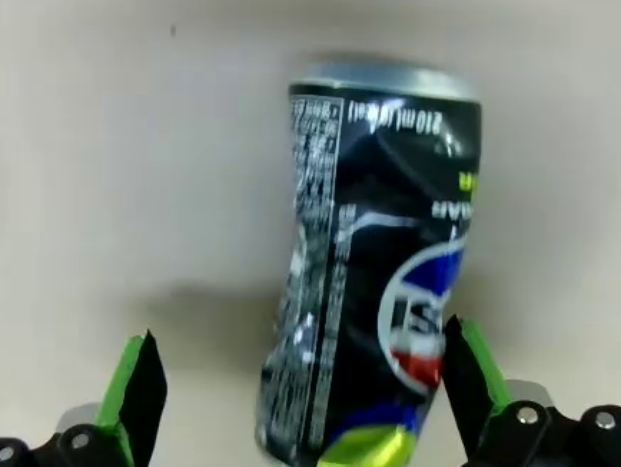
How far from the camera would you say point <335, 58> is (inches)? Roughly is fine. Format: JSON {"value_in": 6}
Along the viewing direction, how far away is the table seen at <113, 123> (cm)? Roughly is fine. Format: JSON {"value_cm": 16}
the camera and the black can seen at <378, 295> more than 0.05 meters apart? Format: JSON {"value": true}
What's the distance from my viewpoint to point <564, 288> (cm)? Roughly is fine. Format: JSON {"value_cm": 17}
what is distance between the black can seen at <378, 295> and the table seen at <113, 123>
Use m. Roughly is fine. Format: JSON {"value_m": 0.10}
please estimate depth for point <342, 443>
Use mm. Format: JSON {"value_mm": 132}
